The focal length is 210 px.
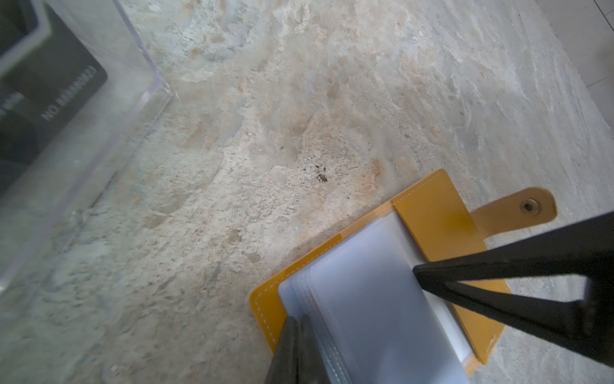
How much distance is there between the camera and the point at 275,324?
0.095m

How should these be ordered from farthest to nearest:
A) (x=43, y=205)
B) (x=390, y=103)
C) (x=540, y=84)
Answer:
1. (x=540, y=84)
2. (x=390, y=103)
3. (x=43, y=205)

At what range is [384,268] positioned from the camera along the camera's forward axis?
11.0 centimetres

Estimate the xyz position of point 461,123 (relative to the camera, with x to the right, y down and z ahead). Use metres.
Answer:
(0.159, -0.072, 0.205)

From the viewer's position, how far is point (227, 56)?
13.0 centimetres

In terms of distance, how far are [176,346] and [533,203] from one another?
0.631 ft

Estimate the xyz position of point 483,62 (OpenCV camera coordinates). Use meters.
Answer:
(0.225, -0.159, 0.258)

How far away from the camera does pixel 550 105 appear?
29.9 cm

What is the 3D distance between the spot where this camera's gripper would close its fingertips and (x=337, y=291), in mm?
24

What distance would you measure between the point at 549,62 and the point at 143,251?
583mm

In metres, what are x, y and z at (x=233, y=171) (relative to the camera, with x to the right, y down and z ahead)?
(-0.033, -0.016, 0.113)

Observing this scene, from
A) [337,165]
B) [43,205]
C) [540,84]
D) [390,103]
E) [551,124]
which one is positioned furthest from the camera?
[540,84]

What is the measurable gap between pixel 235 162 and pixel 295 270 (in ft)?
0.200

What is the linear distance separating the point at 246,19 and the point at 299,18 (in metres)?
0.044

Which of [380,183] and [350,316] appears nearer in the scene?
[350,316]

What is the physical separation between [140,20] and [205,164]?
8.4cm

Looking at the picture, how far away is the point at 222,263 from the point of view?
3.91 inches

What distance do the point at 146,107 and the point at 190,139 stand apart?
0.024 m

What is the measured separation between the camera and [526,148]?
24.0 centimetres

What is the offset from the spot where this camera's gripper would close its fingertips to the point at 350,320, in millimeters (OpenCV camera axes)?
(25, -3, 1)

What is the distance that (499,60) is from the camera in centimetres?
27.6

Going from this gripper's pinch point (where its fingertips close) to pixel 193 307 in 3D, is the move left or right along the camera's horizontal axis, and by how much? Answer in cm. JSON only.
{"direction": "left", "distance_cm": 4.3}

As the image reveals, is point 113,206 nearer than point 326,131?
Yes

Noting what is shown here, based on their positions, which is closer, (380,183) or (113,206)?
(113,206)

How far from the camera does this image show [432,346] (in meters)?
0.105

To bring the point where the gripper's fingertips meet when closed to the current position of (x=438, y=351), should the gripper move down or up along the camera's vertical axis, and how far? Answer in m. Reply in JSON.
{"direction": "down", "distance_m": 0.017}

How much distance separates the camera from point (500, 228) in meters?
0.142
